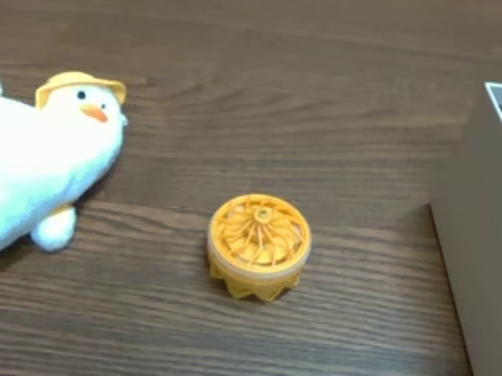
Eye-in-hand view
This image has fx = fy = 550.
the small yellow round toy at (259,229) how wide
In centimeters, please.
5.0 centimeters
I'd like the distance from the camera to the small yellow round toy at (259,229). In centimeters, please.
27.5 centimeters
